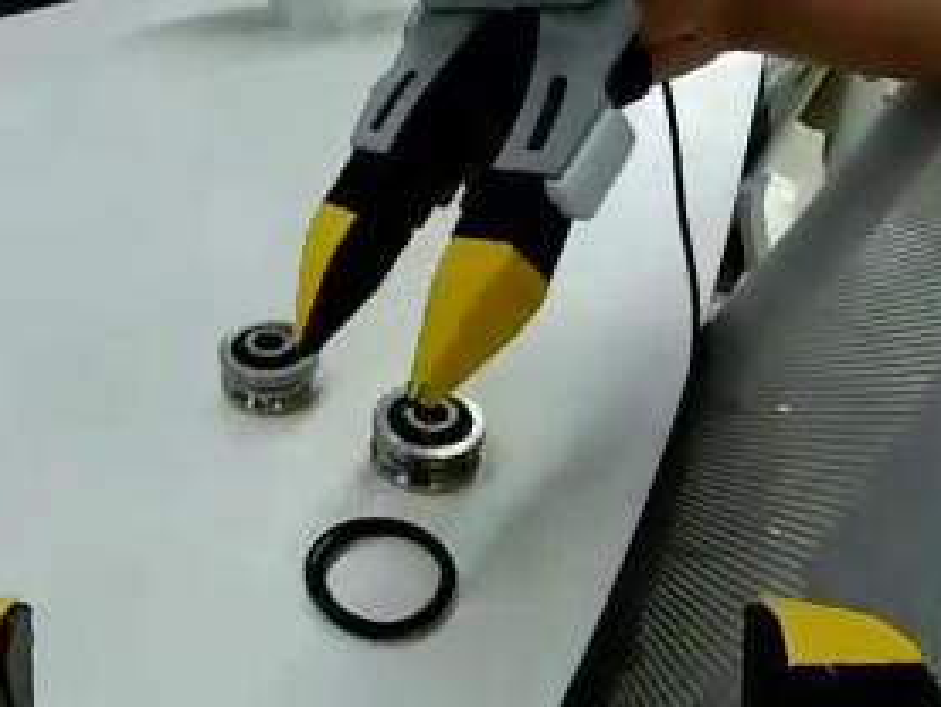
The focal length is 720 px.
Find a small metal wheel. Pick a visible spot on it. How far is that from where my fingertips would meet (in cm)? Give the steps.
Where the fingertips would meet: pixel (438, 622), depth ≈ 11.6 cm
Small metal wheel: pixel (270, 375), depth ≈ 27.2 cm
Forward = object depth − fingertip depth = 27.2 − 11.6 = 15.6 cm
Right of the fingertips ≈ -6.0 cm
Down from the fingertips ≈ -2.4 cm
Total distance = √(forward² + right² + down²) = √(15.6² + (-6.0)² + (-2.4)²) = 16.9 cm
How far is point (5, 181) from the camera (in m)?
0.463
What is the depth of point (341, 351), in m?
0.322
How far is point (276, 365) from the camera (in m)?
0.278
